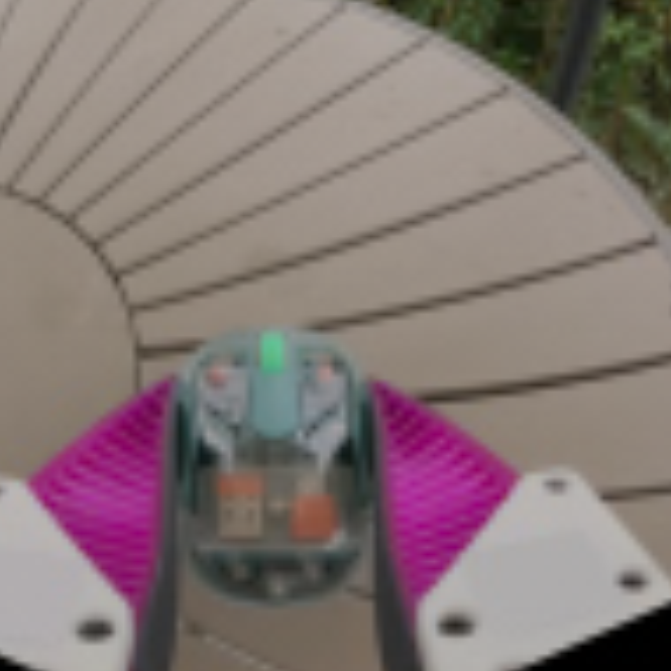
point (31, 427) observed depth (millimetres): 230
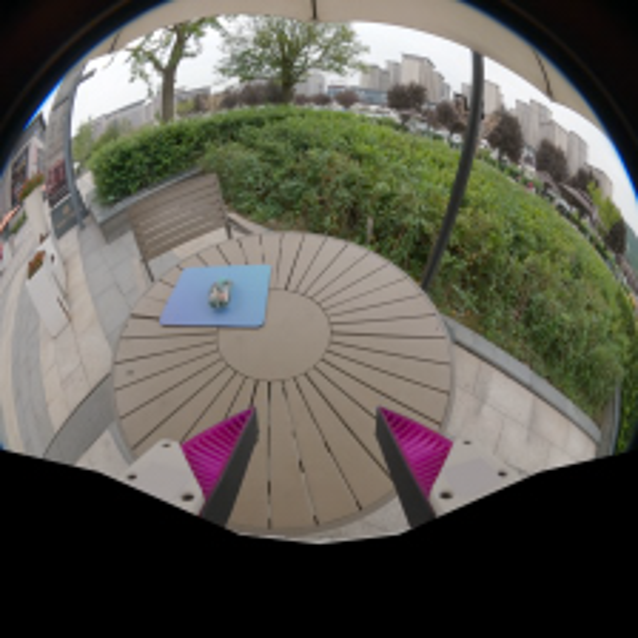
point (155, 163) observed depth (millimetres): 2227
